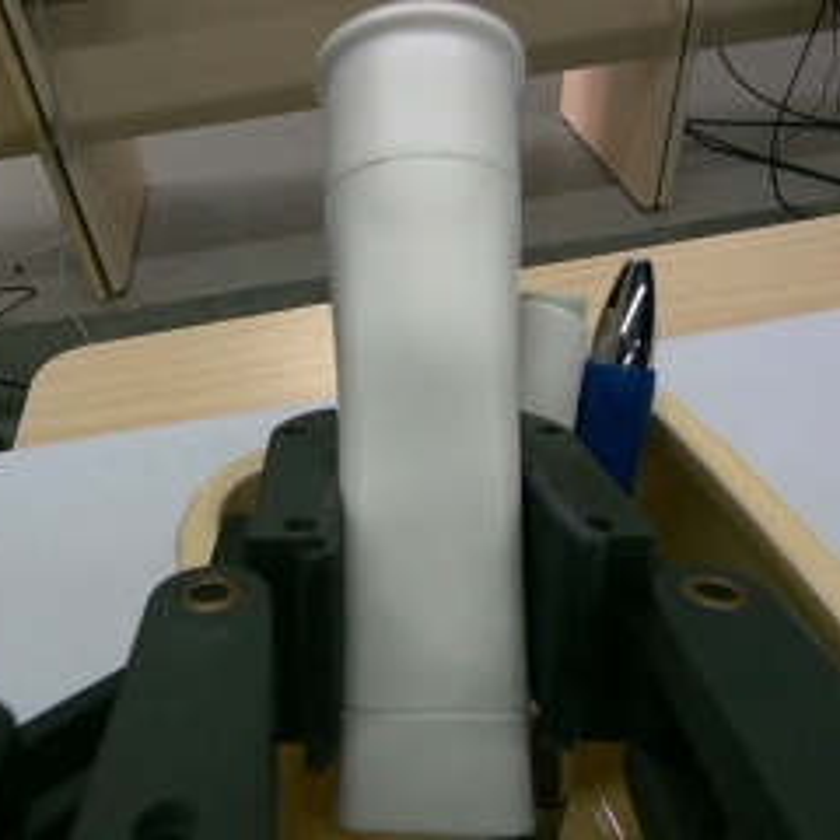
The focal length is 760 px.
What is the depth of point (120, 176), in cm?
180.6
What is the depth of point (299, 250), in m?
1.717
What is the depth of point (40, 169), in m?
2.199
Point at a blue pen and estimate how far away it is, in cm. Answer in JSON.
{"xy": [614, 411], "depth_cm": 11.3}
